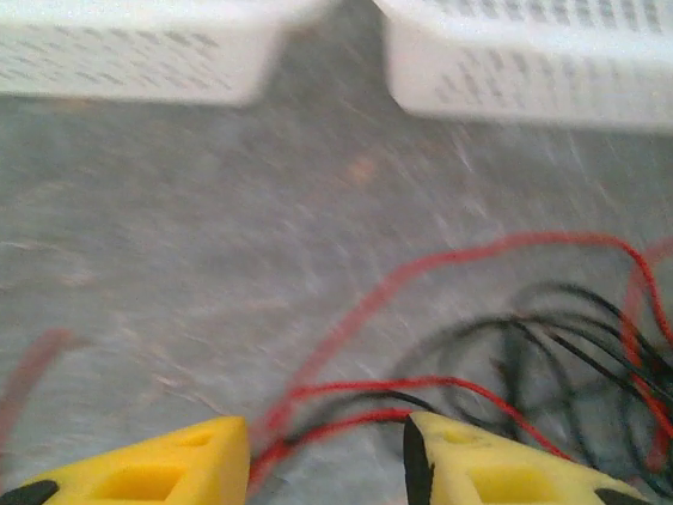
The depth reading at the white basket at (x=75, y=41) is one hundred eighty-nine millimetres.
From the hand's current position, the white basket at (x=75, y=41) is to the left.
